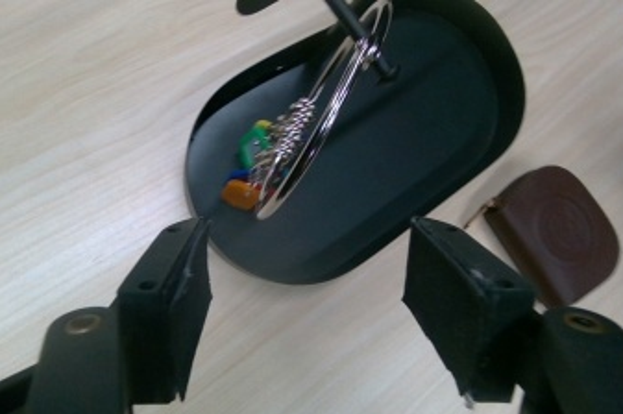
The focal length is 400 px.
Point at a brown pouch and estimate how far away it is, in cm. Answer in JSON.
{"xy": [546, 217], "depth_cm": 31.8}
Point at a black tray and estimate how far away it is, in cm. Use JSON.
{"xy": [426, 126], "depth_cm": 32.8}
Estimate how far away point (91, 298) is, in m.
0.253
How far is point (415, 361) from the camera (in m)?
0.303
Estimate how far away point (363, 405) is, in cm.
28.8
